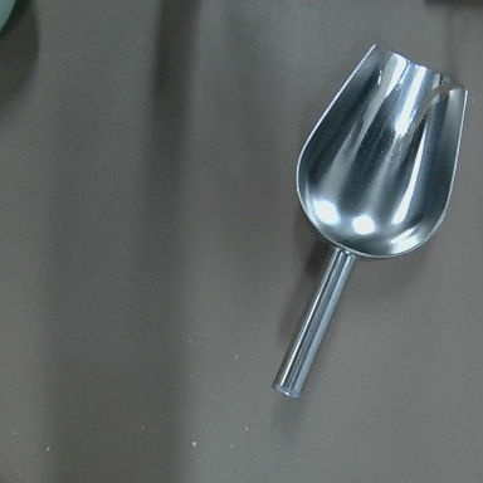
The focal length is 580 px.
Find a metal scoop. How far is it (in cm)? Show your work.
Pixel: (383, 175)
Edge pixels: (274, 380), (429, 69)
Size in pixels = sqrt((429 - 274)**2 + (380 - 69)**2) = 347 px
True size ~ 22.4 cm
Depth = focal length * true size / size in pixels = 580 * 22.4 / 347 = 37.4 cm
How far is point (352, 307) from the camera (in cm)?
39.8
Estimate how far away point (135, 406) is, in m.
0.39
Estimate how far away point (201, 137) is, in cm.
39.0
